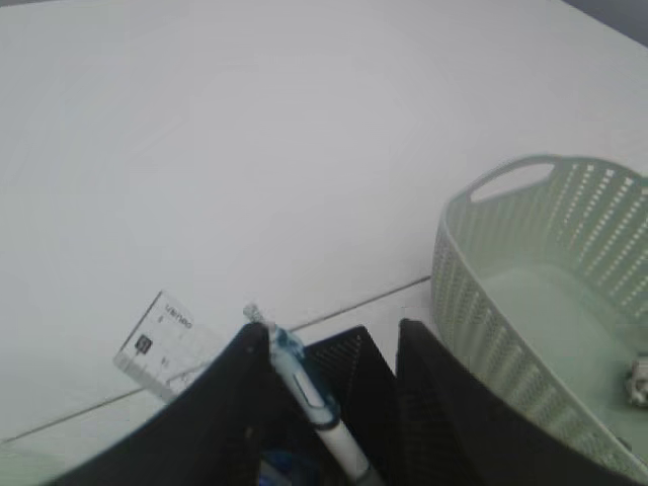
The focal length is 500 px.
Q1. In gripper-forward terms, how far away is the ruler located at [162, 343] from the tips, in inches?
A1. 1.7 in or so.

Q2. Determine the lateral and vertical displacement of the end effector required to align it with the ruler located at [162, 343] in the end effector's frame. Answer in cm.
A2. You'd move 5.8 cm to the left and 2.6 cm down.

